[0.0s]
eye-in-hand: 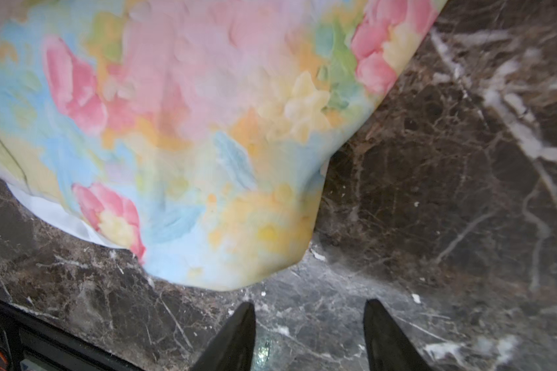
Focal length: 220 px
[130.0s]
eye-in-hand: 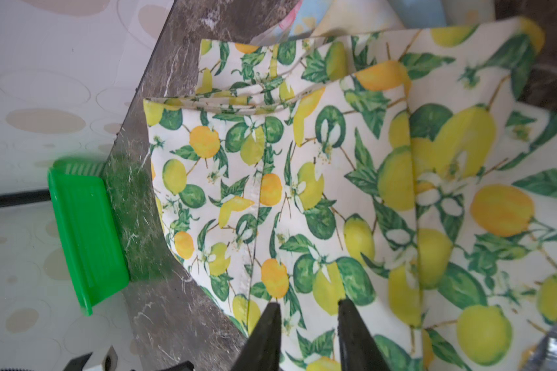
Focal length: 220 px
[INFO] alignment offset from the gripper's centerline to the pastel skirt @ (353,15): right by 2.2 cm, up by 10.8 cm
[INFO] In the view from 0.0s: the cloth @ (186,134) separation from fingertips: 8.3 cm
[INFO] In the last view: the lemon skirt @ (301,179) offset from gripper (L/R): left by 0.3 cm
